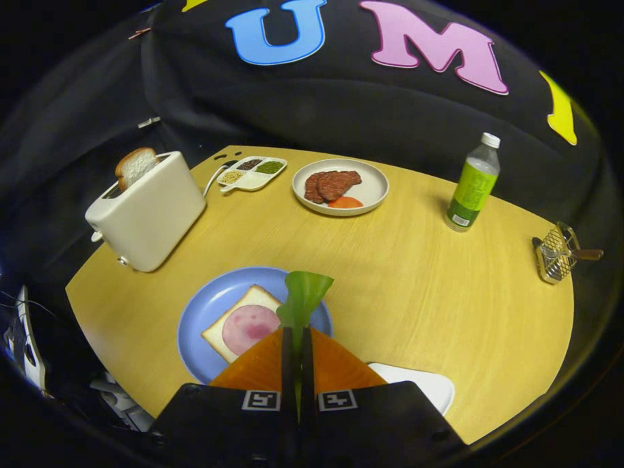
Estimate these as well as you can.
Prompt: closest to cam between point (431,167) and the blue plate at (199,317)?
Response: the blue plate at (199,317)

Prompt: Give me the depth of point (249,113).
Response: 63.9 centimeters

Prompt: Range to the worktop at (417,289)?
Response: 28.9 centimeters

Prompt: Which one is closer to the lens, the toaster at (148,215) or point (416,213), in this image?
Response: the toaster at (148,215)

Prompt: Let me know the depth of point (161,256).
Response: 33.6 centimeters

